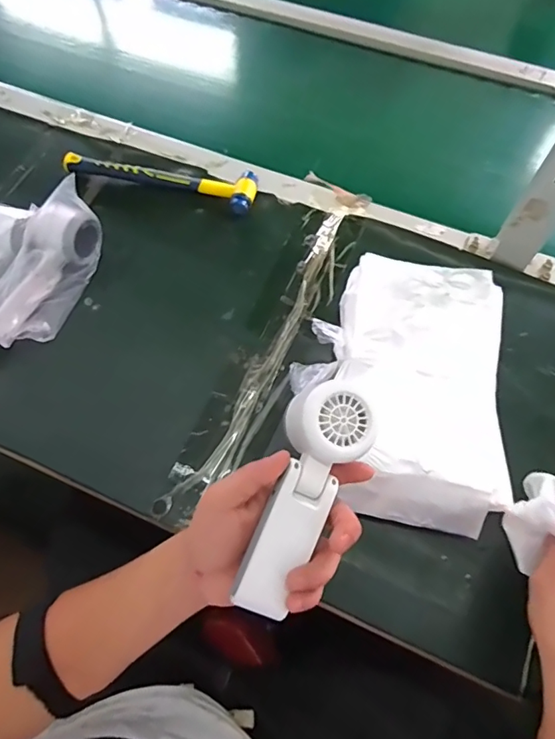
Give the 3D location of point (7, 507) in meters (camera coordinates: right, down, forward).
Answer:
(-0.518, 0.264, 0.930)

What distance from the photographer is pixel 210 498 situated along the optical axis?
341mm

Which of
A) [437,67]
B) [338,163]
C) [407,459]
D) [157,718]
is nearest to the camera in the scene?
[407,459]

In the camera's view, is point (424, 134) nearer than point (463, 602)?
No

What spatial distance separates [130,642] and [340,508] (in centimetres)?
18.1

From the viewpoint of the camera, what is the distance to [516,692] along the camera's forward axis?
40.4cm

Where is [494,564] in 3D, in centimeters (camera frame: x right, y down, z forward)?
(20.0, 17.9, 45.1)

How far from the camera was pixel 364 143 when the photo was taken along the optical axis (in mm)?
651

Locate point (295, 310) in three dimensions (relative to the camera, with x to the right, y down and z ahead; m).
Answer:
(0.020, -0.065, 0.538)

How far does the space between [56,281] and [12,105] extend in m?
0.327

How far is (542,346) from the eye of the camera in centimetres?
52.2

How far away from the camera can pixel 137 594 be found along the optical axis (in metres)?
0.346

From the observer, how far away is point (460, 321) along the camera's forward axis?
18.49 inches

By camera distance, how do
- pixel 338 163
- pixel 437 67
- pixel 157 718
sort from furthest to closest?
pixel 437 67
pixel 338 163
pixel 157 718

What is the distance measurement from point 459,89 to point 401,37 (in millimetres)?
131

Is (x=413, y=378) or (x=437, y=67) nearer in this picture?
(x=413, y=378)

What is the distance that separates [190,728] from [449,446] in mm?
367

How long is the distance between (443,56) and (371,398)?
59.2cm

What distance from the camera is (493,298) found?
0.483 m

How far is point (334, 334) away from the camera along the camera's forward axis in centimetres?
46.7

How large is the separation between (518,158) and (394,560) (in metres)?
0.545

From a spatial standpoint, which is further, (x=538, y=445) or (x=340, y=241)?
(x=340, y=241)

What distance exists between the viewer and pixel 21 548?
677 millimetres
